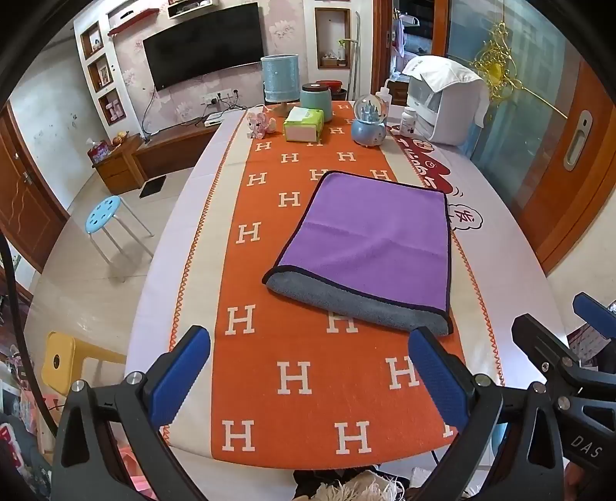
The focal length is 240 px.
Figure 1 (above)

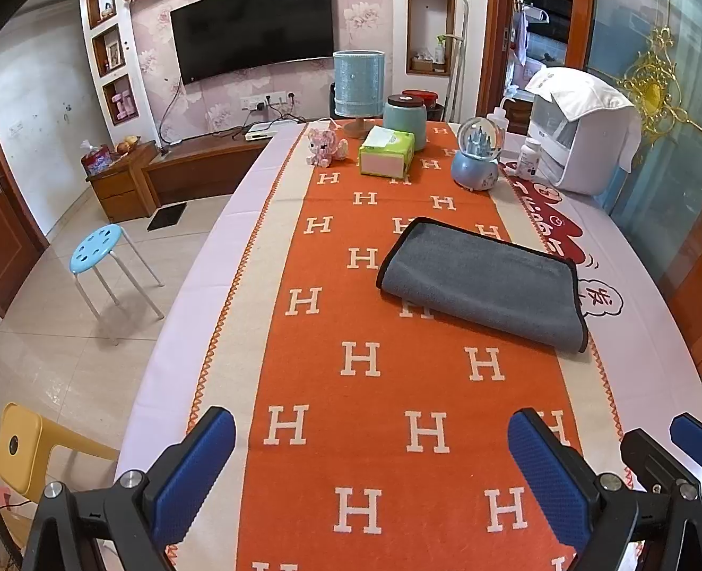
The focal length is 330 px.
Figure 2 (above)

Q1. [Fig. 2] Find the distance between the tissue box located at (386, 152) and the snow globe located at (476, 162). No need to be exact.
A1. About 186 mm, straight-line.

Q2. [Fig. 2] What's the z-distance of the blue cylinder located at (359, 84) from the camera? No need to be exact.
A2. 734 mm or so.

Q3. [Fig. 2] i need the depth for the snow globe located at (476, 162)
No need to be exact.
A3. Its depth is about 598 mm.

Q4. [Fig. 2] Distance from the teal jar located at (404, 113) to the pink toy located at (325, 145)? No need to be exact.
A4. roughly 204 mm

